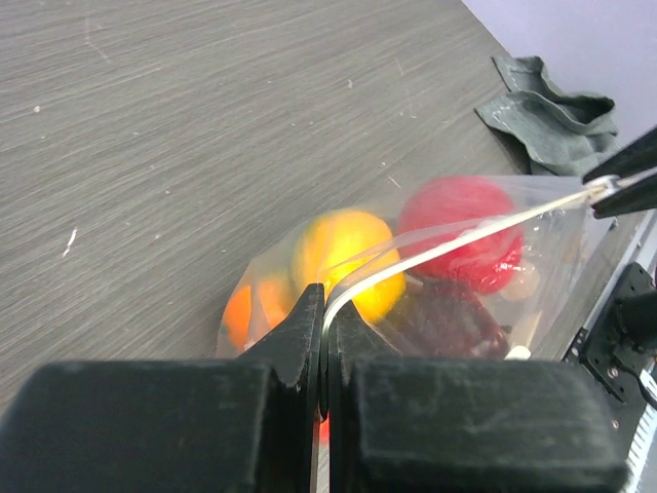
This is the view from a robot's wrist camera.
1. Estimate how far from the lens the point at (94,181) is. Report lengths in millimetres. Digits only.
325
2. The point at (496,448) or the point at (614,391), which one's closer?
point at (496,448)
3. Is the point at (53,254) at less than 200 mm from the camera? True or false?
False.
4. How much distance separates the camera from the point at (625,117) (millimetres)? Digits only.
634
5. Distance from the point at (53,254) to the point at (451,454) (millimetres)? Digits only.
338
